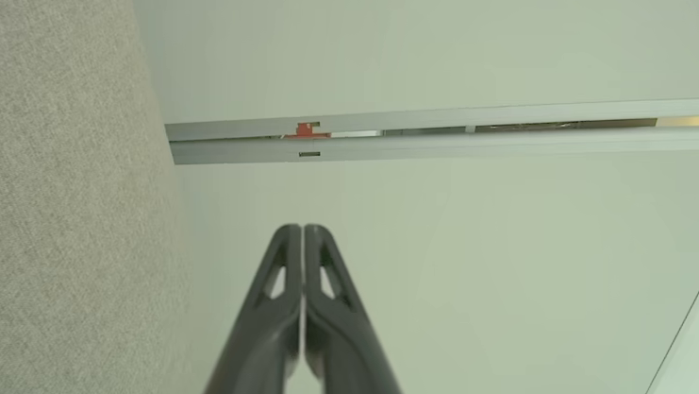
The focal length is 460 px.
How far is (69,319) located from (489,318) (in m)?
0.877

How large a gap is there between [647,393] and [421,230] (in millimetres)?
720

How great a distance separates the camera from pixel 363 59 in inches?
27.01

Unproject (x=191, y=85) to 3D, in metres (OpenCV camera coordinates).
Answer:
(-0.243, -0.173, 0.689)

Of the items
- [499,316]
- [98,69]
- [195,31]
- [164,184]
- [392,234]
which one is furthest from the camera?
[499,316]

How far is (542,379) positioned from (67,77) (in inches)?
44.34

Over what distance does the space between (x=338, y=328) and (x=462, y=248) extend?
0.830 meters

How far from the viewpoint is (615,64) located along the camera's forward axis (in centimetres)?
71.5

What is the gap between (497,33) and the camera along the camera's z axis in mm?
680

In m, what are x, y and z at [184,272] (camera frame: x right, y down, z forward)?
(-0.157, 0.072, 0.422)

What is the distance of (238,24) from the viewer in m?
0.649

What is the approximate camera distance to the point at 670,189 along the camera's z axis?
2.729 ft

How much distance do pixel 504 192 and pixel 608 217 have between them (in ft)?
0.643

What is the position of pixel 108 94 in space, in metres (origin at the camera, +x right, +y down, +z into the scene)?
(-0.158, -0.069, 0.288)

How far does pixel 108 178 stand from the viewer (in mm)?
277

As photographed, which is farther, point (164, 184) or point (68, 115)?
point (164, 184)

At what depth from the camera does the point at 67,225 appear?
230mm

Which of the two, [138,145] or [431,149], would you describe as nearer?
[138,145]

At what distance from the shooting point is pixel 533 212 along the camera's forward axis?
0.840 meters

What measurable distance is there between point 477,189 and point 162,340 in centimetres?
60.2

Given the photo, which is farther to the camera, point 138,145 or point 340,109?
point 340,109

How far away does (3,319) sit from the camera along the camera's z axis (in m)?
0.180

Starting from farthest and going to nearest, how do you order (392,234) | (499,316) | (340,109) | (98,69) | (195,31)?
(499,316) > (392,234) > (340,109) > (195,31) > (98,69)
